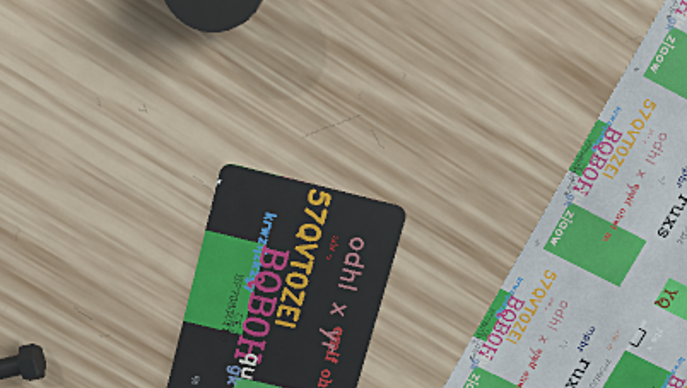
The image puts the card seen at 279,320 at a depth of 25.9 cm.
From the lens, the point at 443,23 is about 24.7 cm away.
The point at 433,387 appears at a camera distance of 26.8 cm.
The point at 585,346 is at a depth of 26.9 cm.
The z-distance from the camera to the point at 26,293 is 25.3 cm.
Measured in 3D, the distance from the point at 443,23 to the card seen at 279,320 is 9.5 cm.
